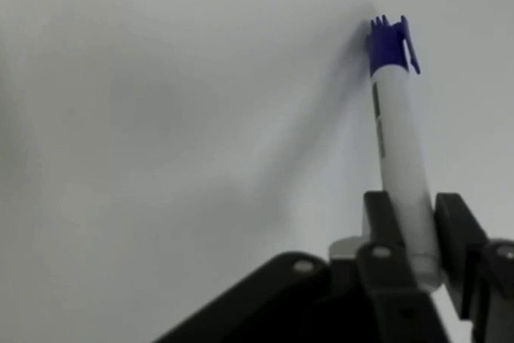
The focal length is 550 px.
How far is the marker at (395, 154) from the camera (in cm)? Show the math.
Physical size ≈ 1.4 cm
Edge pixels: (379, 156), (421, 152)
Size in pixels = sqrt((421 - 379)^2 + (156 - 152)^2) = 42 px
Distance from the camera = focal length * physical size / size in pixels = 550 * 1.4 / 42 = 18.3 cm
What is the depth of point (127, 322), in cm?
19.5
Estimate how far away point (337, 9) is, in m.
0.234
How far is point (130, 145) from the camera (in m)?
0.196
